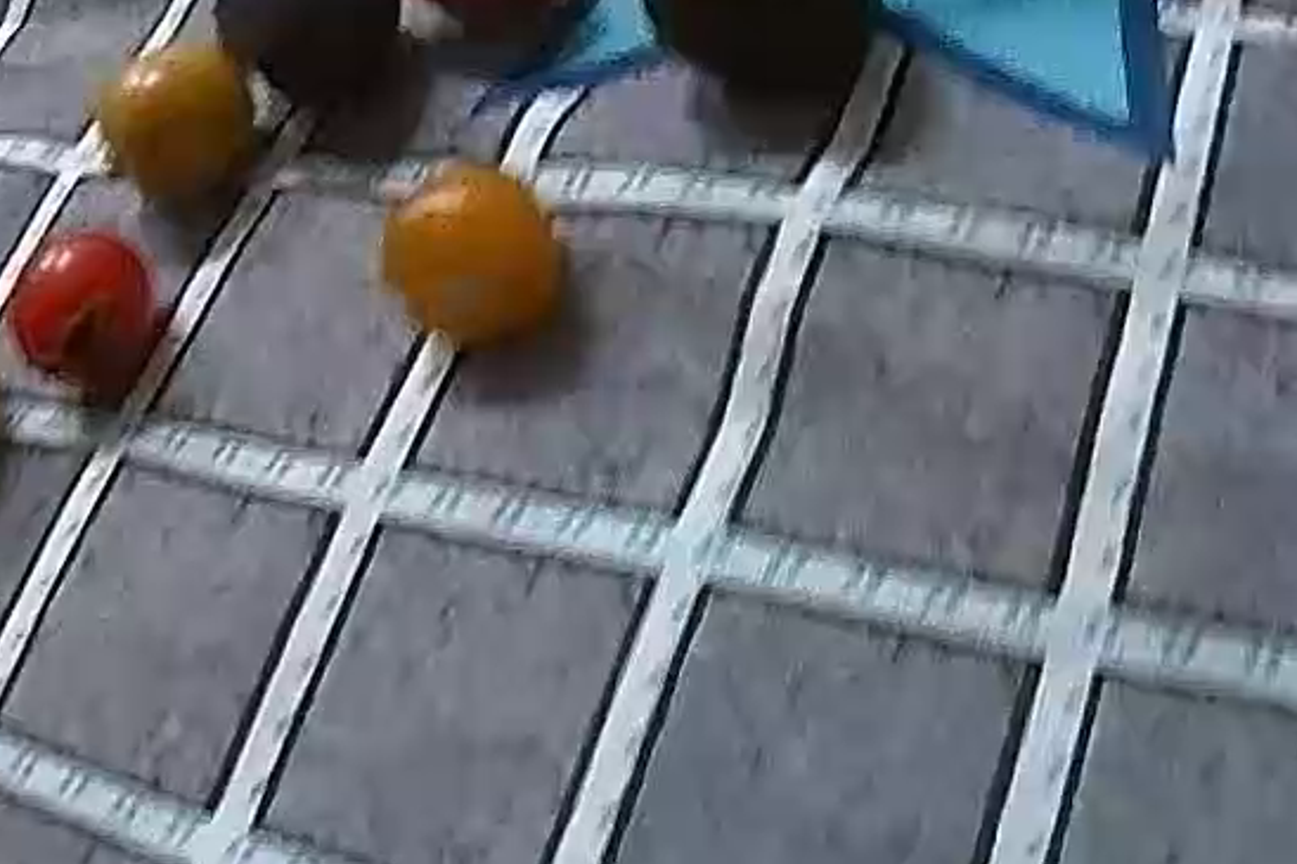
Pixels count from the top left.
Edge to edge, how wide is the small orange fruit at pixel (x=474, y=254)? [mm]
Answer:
19mm
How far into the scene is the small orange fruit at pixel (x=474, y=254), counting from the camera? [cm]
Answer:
15cm
